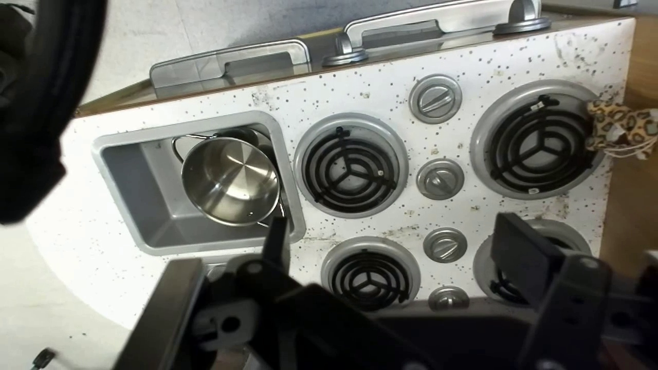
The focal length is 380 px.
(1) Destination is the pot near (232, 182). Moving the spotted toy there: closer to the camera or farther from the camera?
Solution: farther
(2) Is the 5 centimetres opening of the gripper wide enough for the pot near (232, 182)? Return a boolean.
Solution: false
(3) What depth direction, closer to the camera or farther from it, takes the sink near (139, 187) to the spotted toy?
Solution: closer
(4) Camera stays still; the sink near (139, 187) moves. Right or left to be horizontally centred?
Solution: right
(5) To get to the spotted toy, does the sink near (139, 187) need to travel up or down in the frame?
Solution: up
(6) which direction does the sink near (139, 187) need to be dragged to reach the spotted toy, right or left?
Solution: right
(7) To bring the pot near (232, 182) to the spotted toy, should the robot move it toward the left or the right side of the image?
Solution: right
